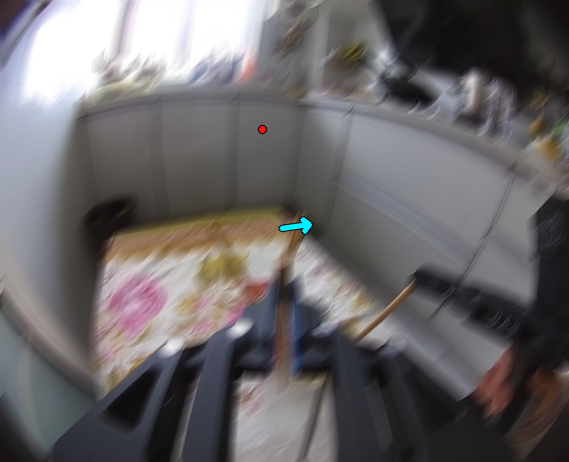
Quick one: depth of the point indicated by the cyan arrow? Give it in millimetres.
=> 1397 millimeters
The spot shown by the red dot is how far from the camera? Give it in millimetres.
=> 1120 millimeters
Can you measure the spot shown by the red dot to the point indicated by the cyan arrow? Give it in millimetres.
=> 653 millimeters
